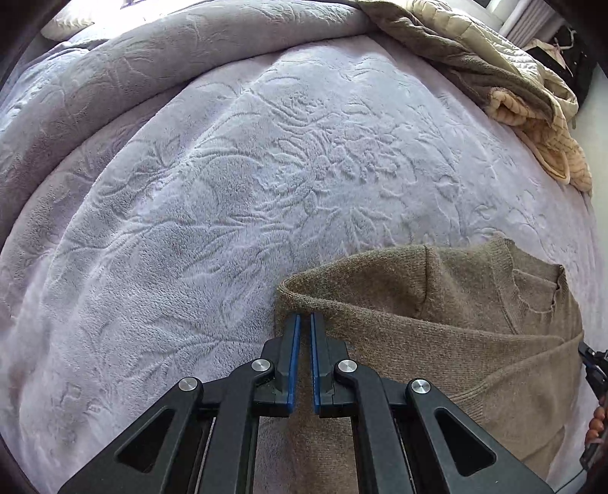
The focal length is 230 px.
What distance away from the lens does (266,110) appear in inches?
6.38

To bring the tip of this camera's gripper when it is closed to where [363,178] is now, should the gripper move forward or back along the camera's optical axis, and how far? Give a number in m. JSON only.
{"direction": "forward", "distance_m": 0.026}

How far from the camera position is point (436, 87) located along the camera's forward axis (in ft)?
0.806

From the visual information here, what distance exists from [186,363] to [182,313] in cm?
2.8

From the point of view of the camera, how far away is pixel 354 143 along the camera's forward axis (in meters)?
0.165

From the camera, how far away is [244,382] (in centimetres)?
6.7

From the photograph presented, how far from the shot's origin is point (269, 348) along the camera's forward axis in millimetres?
91

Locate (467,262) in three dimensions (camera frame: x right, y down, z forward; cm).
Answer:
(12.5, 0.3, 15.0)

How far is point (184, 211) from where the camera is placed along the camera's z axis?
0.423 ft

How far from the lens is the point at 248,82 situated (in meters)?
0.189

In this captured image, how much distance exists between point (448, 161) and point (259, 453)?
274 millimetres

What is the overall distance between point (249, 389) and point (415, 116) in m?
0.266

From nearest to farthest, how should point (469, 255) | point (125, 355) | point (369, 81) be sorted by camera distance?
point (125, 355) → point (469, 255) → point (369, 81)

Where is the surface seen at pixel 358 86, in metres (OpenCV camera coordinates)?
(0.057, -0.185, 0.198)

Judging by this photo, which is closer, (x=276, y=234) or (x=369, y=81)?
(x=276, y=234)

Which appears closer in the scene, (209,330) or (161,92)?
(209,330)

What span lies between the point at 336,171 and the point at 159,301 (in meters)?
0.140

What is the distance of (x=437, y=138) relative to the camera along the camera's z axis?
18.8cm

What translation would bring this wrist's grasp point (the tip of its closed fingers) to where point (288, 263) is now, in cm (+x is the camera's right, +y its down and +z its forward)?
(-1.0, -3.2, 0.3)

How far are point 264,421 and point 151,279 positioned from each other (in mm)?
105

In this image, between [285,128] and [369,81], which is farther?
[369,81]

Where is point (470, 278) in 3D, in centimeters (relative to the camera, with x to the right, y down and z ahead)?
(12.8, 1.6, 15.0)

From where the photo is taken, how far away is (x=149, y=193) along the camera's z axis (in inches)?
5.19

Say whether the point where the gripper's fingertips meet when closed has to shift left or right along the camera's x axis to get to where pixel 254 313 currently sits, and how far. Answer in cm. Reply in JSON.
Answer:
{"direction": "left", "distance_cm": 2.7}

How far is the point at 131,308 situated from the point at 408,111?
29.5 cm

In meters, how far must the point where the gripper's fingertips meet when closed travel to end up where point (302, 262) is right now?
0.033

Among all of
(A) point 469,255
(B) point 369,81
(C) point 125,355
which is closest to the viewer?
(C) point 125,355
